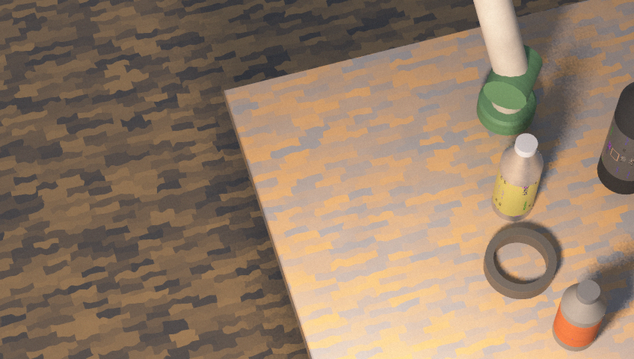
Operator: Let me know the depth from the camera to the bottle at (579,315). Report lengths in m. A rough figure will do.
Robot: Somewhere near 2.3 m.
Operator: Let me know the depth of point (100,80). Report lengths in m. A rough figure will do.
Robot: Somewhere near 3.3 m.
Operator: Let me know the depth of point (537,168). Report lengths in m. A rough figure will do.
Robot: Somewhere near 2.4 m.
